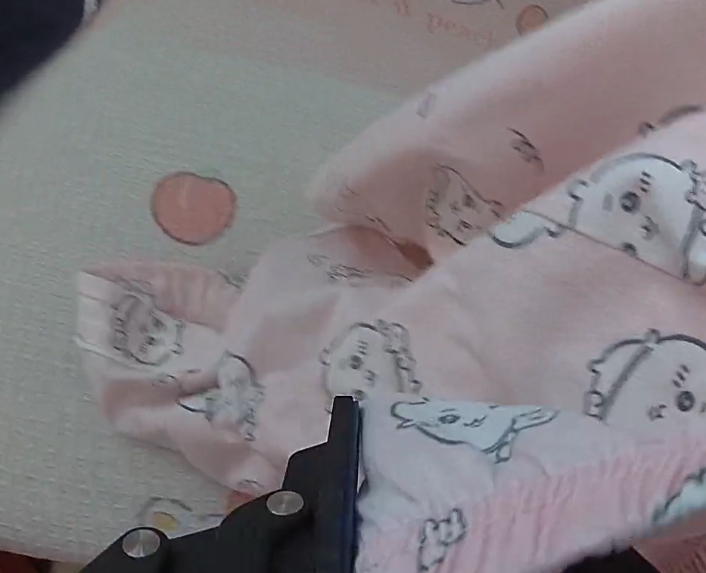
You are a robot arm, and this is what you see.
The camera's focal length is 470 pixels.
How far does the camera sit from the surface at (15, 113)?
The distance from the camera to the surface at (15, 113) is 227 mm.
Checking: how far is the surface at (228, 249) from my camera right now?
The surface at (228, 249) sits 253 mm from the camera.
Could you estimate how far the surface at (93, 196) is from the camera?
The surface at (93, 196) lies at roughly 231 mm from the camera.
Could you estimate how far the surface at (363, 472) is from the camera?
From where the picture was taken, the surface at (363, 472) is about 84 mm away.
